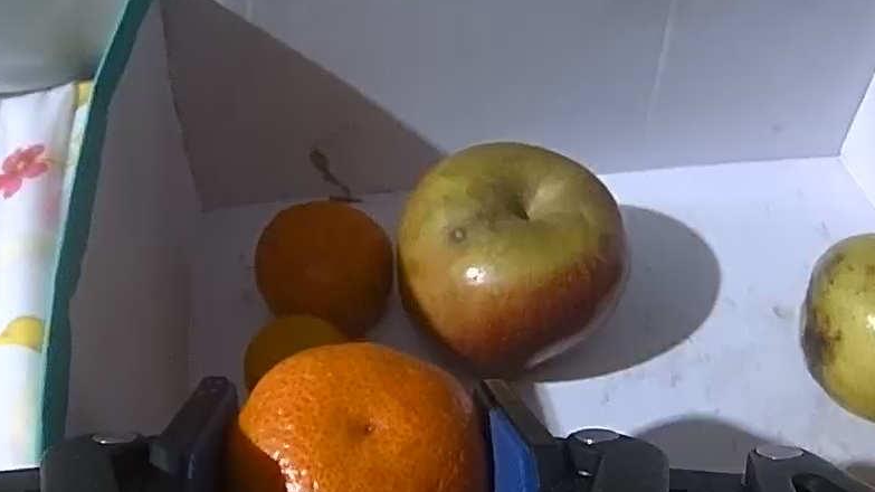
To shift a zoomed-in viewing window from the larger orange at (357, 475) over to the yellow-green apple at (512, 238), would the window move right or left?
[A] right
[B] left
A

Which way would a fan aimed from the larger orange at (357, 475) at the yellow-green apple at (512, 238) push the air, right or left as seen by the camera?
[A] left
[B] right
B

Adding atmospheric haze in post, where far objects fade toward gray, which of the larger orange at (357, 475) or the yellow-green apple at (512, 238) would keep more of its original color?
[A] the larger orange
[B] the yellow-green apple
A

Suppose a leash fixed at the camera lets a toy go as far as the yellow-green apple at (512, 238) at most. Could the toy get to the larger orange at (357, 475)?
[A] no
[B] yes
B

